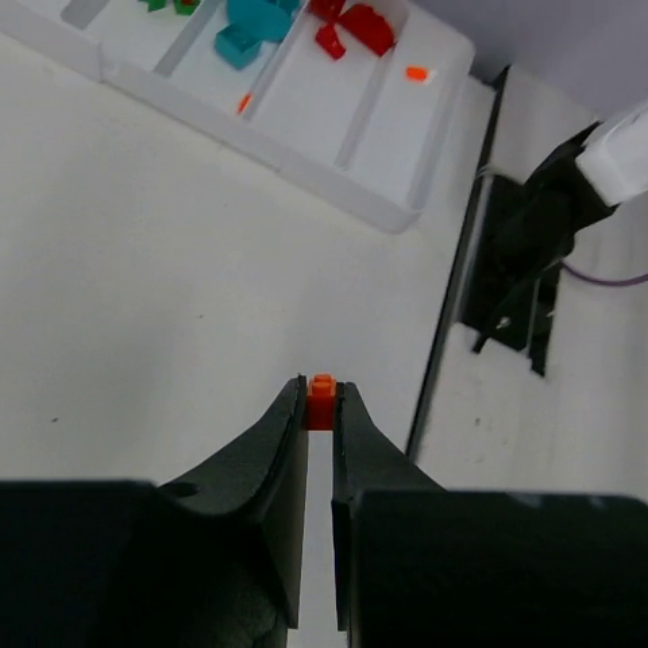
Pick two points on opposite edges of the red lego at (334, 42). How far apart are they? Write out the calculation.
Real size ≈ 3.6 cm
Edges: (320, 28), (345, 52)
Size in the image = √((345 - 320)² + (52 - 28)²) = 35 px
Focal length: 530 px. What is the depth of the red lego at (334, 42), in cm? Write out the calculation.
Distance = focal length × real size / size in the image = 530 × 3.6 / 35 = 54.5 cm
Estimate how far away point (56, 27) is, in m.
0.415
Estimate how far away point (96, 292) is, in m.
0.389
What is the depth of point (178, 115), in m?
0.459
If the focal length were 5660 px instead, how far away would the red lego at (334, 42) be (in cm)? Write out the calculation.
Distance = focal length × real size / size in the image = 5660 × 3.6 / 35 = 582.2 cm
